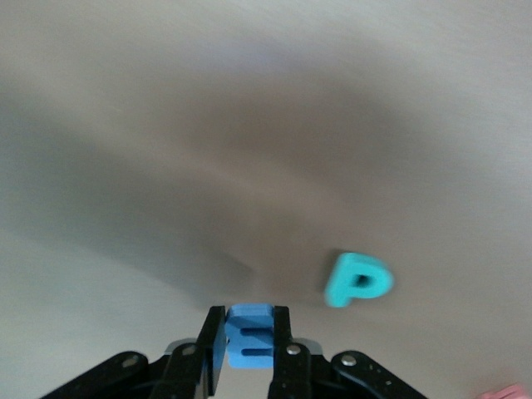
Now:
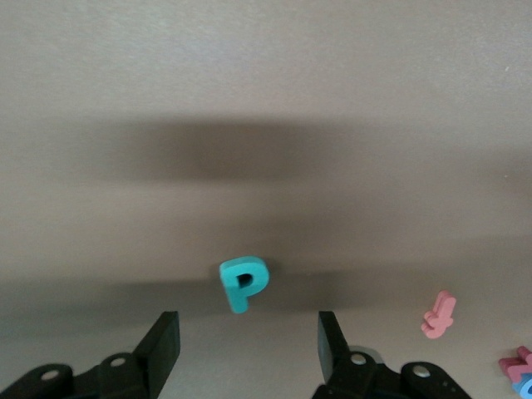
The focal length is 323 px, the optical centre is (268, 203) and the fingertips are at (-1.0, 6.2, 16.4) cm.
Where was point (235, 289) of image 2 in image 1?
[345, 284]
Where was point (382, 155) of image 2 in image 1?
out of view
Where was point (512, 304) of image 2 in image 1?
out of view
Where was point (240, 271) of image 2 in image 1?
[364, 271]
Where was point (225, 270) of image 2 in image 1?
[348, 262]
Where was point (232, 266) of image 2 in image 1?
[358, 262]
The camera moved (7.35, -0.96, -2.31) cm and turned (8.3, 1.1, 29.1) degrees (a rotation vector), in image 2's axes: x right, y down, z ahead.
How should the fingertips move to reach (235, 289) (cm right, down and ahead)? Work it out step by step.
Same point in image 1: (345, 284)
Lens distortion: small
Without the rotation = (345, 284) rotated by (-8.3, -1.1, -29.1) degrees = (384, 284)
Parallax in x = 384 − 235 = 149 px
Pixels from centre = 384 − 268 = 116 px
Depth = (focal length × move right − pixels from centre × move ahead) ÷ parallax = (323 × 7.35 − 116 × (-2.31)) ÷ 149 = (2374.05 − (-267.96)) ÷ 149 = 2642.01 ÷ 149 = 17.7 cm
Right of the camera = (x − centre x) × depth ÷ focal length = (235 − 268) × 17.7 ÷ 323 = -1.8 cm
Down from the camera = (y − centre y) × depth ÷ focal length = (289 − 203) × 17.7 ÷ 323 = 4.7 cm
From the fingertips = (right, down, depth) − fingertips = (-1.8, 4.7, 17.7) − (-1.0, 6.2, 16.4) = (-0.8, -1.5, 1.3) cm
Between the fingers? maybe
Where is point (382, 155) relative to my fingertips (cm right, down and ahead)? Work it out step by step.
Same point in image 1: out of view, so can't triangulate
Depth ≈ 17.5 cm
Right of the camera = (x − centre x) × depth ÷ focal length = (382 − 268) × 17.5 ÷ 323 = 6.2 cm
Down from the camera = (y − centre y) × depth ÷ focal length = (155 − 203) × 17.5 ÷ 323 = -2.6 cm
From the fingertips = (right, down, depth) − fingertips = (6.2, -2.6, 17.5) − (-1.0, 6.2, 16.4) = (7.2, -8.8, 1.1) cm
Between the fingers? no
